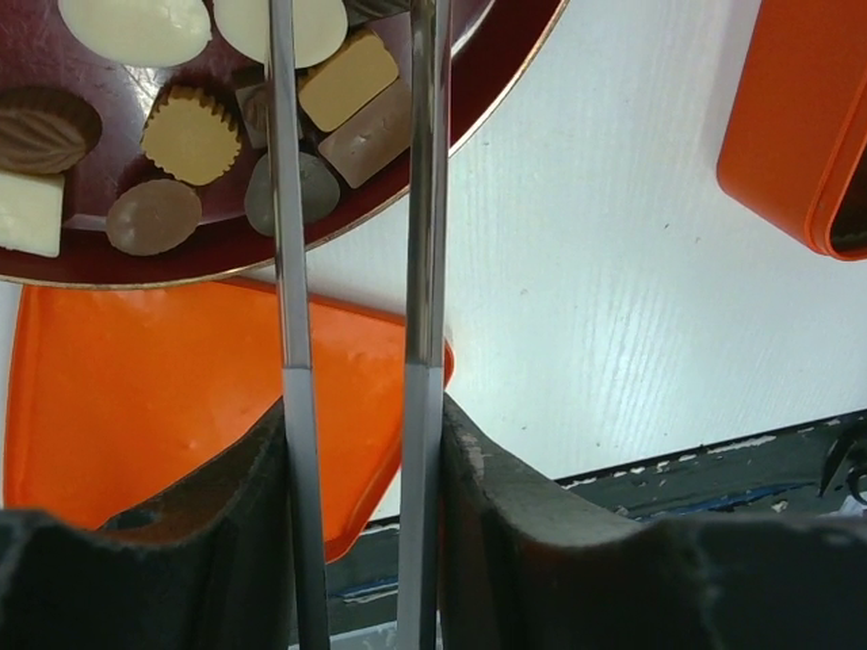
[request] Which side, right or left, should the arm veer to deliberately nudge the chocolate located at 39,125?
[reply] left
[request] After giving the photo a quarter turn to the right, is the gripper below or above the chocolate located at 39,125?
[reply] below
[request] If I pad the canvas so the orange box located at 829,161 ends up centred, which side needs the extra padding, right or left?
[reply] right
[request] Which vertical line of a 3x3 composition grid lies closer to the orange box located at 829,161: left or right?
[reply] right
